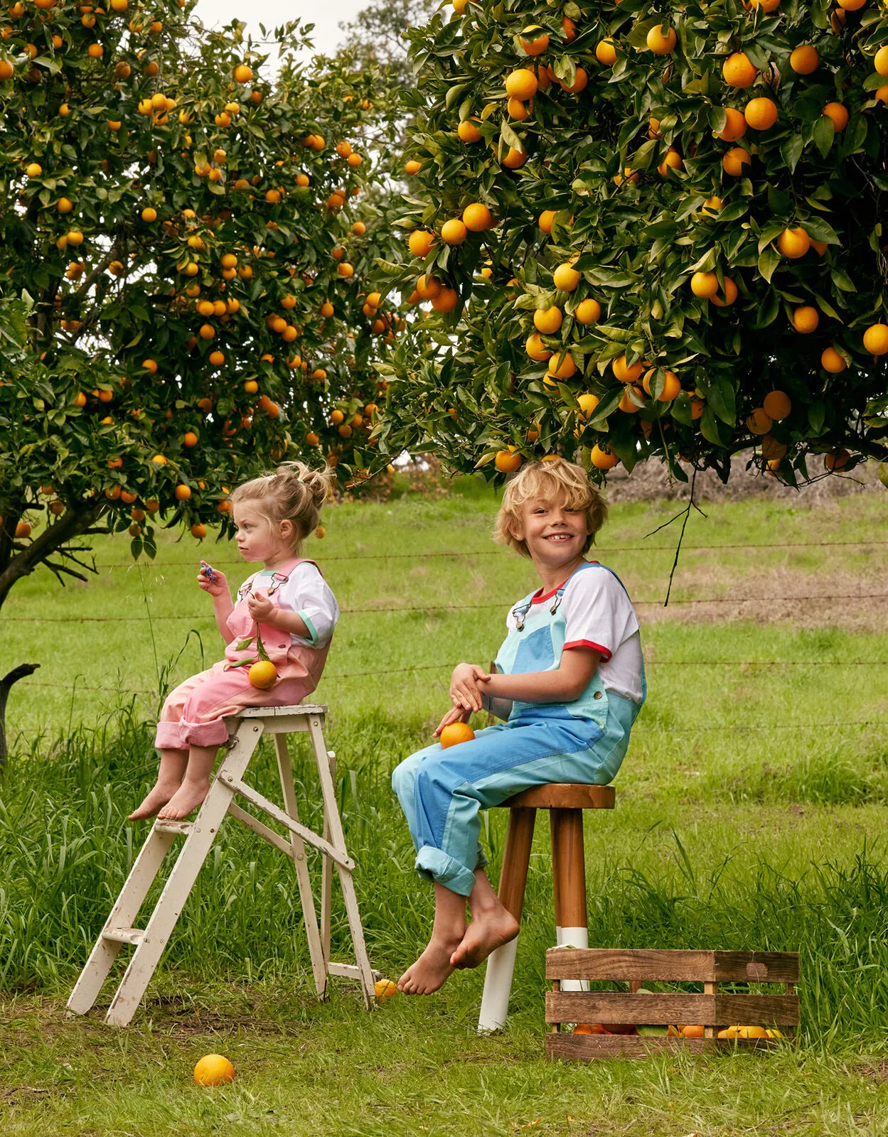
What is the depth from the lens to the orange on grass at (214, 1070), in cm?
585.9
